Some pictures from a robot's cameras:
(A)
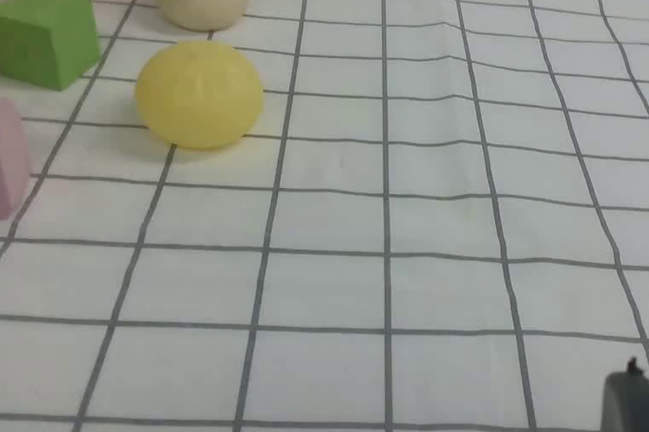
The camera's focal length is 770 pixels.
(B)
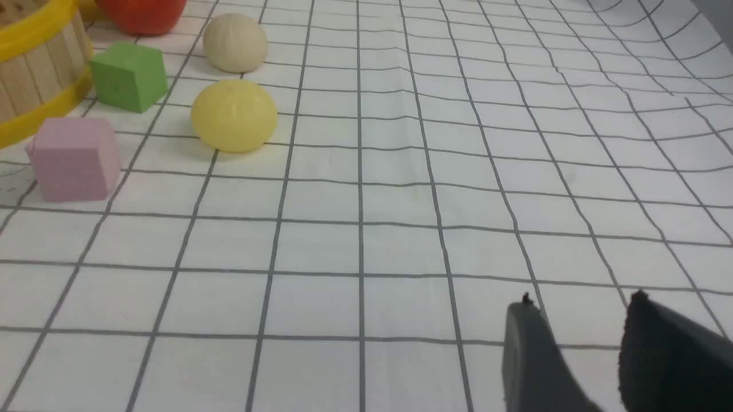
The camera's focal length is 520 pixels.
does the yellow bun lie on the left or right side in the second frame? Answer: left
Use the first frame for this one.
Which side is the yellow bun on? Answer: left
